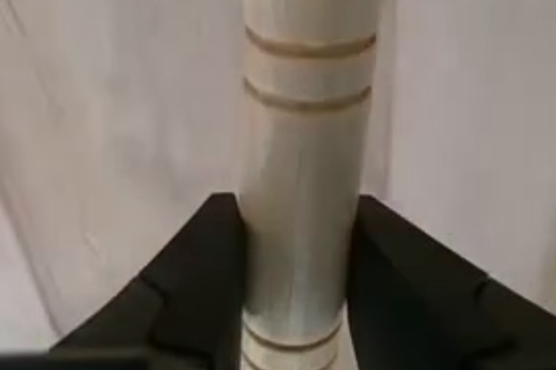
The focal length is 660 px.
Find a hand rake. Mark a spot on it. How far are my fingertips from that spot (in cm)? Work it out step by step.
Where the fingertips would meet: at (295, 231), depth ≈ 11.0 cm
Hand rake: at (301, 152), depth ≈ 8.3 cm
Ahead = object depth − fingertip depth = 8.3 − 11.0 = -2.7 cm
Right of the fingertips ≈ -0.2 cm
Down from the fingertips ≈ -1.5 cm
Straight-line distance = √(ahead² + right² + down²) = √((-2.7)² + (-0.2)² + (-1.5)²) = 3.1 cm
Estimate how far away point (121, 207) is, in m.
0.23
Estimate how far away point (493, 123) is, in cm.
17.6
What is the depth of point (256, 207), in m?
0.09
